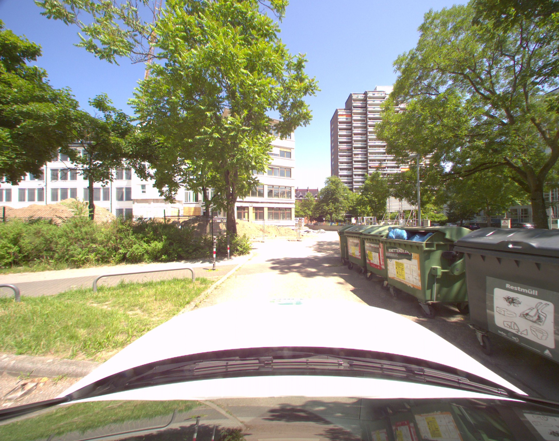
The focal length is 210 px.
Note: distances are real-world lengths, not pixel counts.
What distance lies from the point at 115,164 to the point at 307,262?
29.4 feet

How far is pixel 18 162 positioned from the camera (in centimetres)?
774

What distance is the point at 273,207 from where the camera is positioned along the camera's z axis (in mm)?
39938

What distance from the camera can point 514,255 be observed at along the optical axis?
207 cm

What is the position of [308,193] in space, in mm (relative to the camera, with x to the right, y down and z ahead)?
(7322, -7394, 60730)

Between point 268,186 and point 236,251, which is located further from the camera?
point 268,186

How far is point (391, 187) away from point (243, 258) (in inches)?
416

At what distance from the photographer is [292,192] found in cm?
4175

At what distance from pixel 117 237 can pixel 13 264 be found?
3084 mm

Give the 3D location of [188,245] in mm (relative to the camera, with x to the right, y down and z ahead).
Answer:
(-4178, 1146, 9207)

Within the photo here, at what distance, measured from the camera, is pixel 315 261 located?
8.07 m

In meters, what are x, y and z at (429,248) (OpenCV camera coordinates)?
(2.32, 0.46, 3.31)

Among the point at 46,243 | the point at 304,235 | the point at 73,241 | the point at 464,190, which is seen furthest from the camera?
the point at 304,235

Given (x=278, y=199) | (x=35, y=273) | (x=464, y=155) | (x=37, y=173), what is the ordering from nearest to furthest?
(x=35, y=273) < (x=37, y=173) < (x=464, y=155) < (x=278, y=199)

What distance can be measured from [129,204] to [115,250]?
4154 cm

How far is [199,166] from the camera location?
24.3 feet

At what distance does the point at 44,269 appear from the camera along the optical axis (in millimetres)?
6526

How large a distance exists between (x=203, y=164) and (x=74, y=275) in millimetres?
4833

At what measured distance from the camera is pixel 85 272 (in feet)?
19.9

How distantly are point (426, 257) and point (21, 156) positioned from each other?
13217mm

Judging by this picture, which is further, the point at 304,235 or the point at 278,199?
the point at 278,199

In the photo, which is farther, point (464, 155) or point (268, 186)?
point (268, 186)

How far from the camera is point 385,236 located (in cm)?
416
